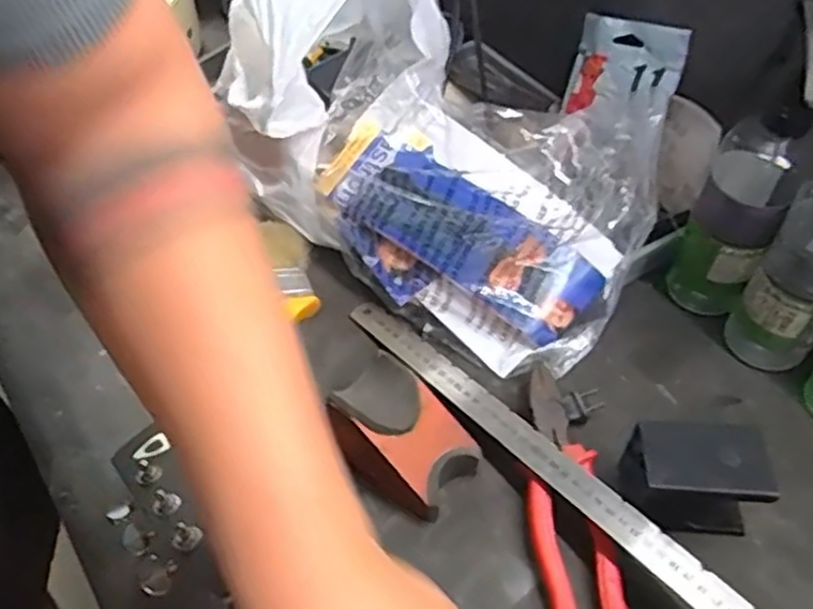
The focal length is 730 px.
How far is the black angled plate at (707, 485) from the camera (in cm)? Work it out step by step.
Endpoints: (617, 478), (776, 479)
Physical size ≈ 10.6 cm
Size in pixels = √((776 - 617)² + (479 - 478)²) = 159 px
Distance = focal length × physical size / size in pixels = 730 × 10.6 / 159 = 48.7 cm
